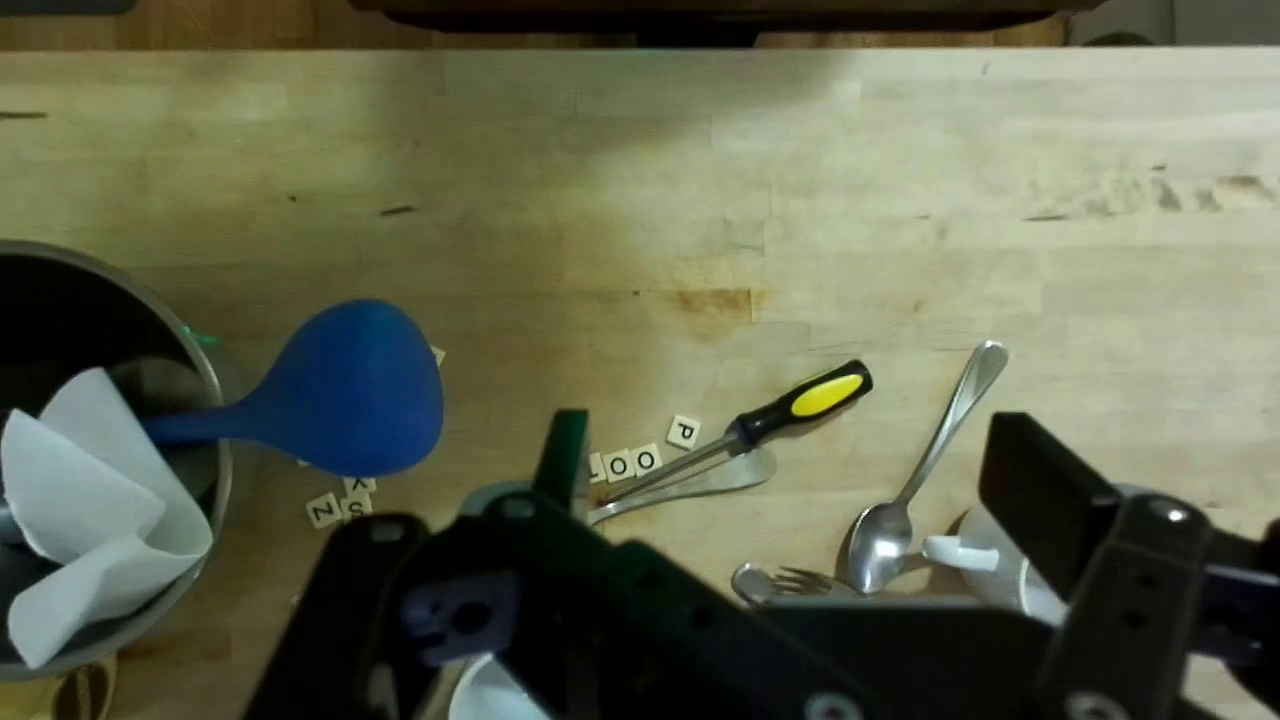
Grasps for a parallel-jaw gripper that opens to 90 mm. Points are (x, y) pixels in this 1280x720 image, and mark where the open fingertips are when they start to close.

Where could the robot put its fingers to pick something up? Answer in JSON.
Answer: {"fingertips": [[784, 374], [815, 433]]}

